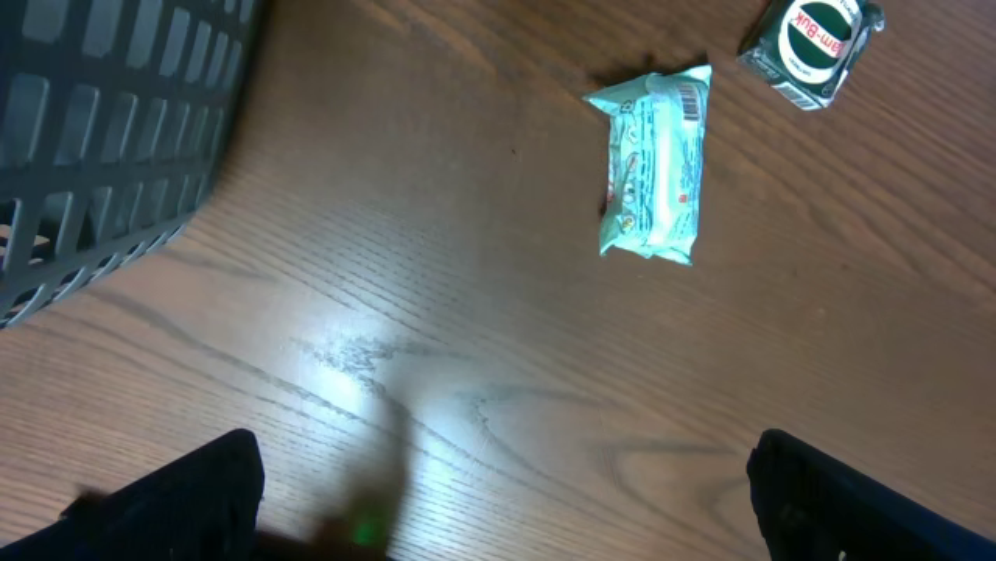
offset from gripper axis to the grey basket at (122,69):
Left 128 millimetres and up 62 millimetres
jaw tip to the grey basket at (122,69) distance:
181 millimetres
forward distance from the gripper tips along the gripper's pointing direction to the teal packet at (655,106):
244 millimetres
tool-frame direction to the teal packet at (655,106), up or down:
Up
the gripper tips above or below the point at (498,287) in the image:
Below
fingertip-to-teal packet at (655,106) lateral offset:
Right 91 millimetres
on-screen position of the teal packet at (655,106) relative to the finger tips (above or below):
Above
